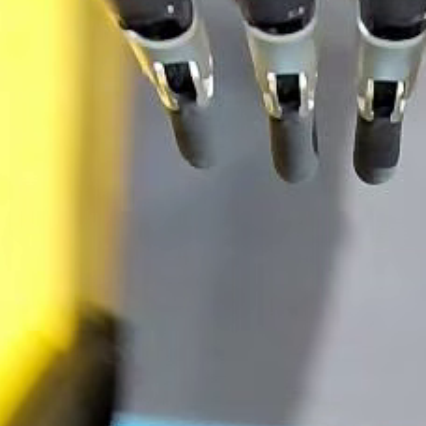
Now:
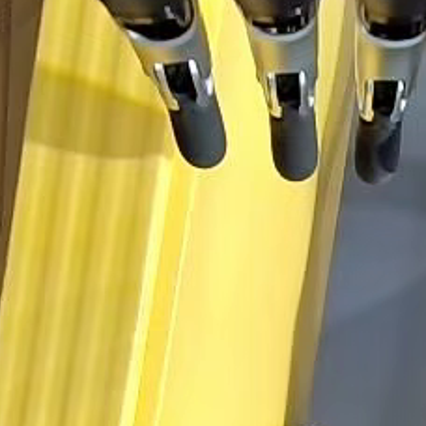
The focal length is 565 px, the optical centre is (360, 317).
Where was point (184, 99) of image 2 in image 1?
on the gripper
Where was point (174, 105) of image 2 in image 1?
on the gripper
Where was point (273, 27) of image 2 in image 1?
on the gripper
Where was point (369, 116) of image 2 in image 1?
on the gripper
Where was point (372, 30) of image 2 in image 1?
on the gripper
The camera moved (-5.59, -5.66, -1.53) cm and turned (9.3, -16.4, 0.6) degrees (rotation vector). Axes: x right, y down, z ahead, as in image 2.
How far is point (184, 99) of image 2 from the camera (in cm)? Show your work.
In image 1: it moves with the camera, so can't triangulate
Depth by eye ≈ 14.2 cm
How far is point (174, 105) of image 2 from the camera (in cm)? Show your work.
In image 1: it moves with the camera, so can't triangulate
Depth by eye ≈ 14.5 cm
